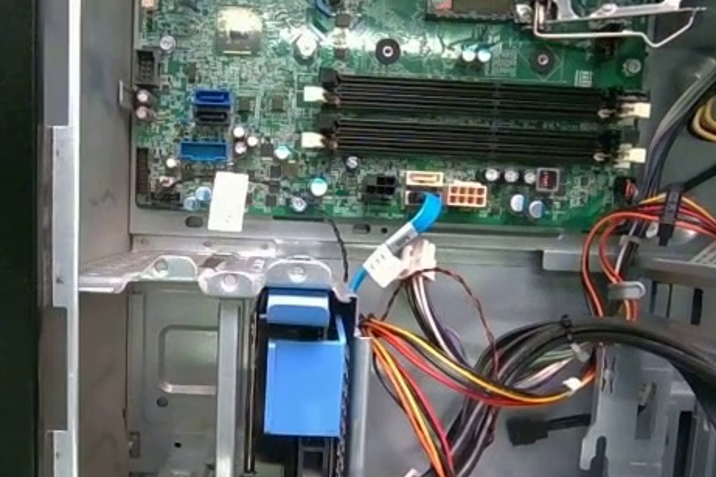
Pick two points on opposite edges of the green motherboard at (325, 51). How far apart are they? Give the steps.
Real span ≈ 24.6 cm
Opposite edges: (139, 44), (643, 64)
Apparent span = √((643 - 139)² + (64 - 44)²) = 504 px
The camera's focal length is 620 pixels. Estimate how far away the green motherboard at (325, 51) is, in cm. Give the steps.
Distance from the camera = focal length · real span / apparent span = 620 · 24.6 / 504 = 30.3 cm
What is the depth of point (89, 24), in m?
0.236
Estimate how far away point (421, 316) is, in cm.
29.7
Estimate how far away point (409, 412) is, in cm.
25.5
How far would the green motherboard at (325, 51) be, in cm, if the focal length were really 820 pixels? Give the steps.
Distance from the camera = focal length · real span / apparent span = 820 · 24.6 / 504 = 40.0 cm
